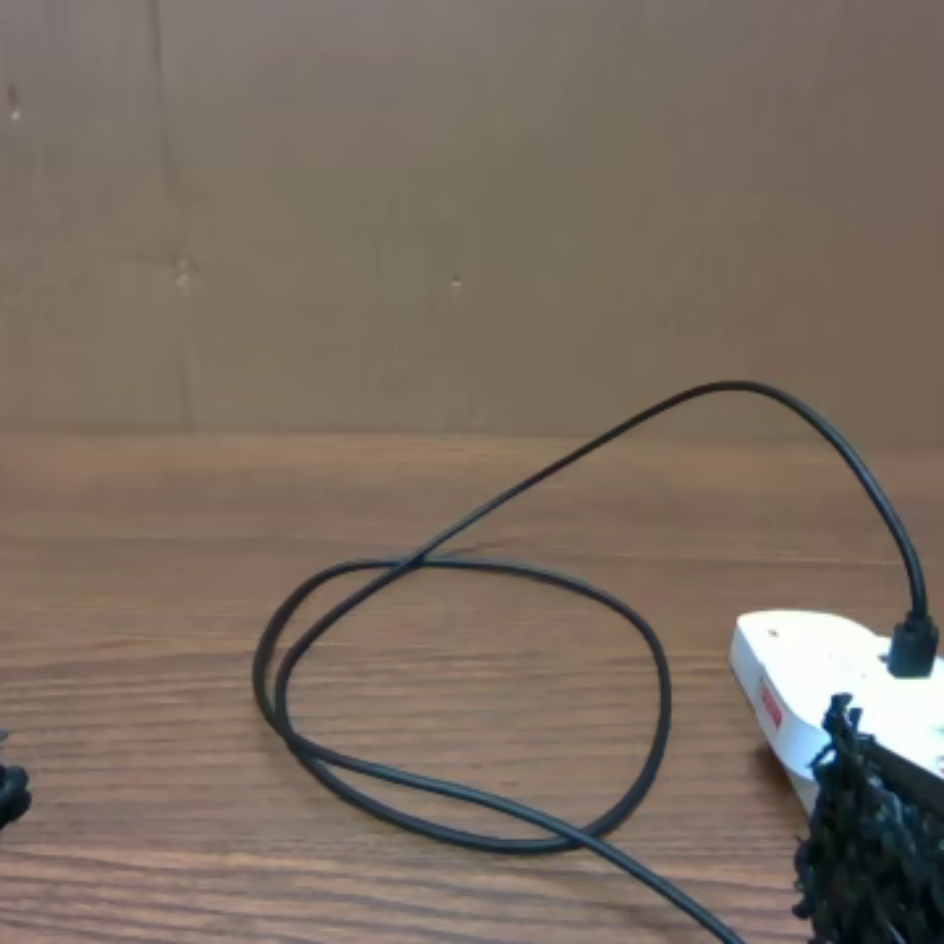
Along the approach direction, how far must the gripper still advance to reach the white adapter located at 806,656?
188 millimetres
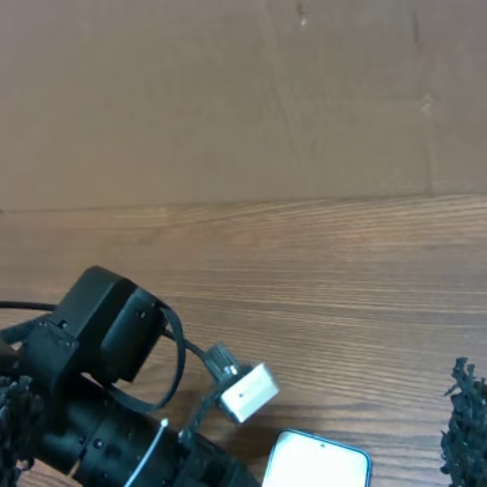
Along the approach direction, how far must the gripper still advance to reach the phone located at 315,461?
175 millimetres
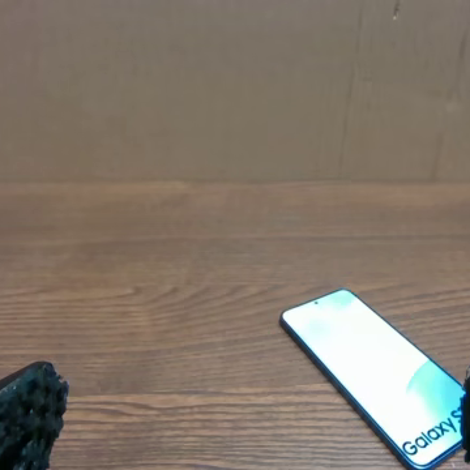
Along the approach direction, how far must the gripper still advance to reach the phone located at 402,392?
145 millimetres
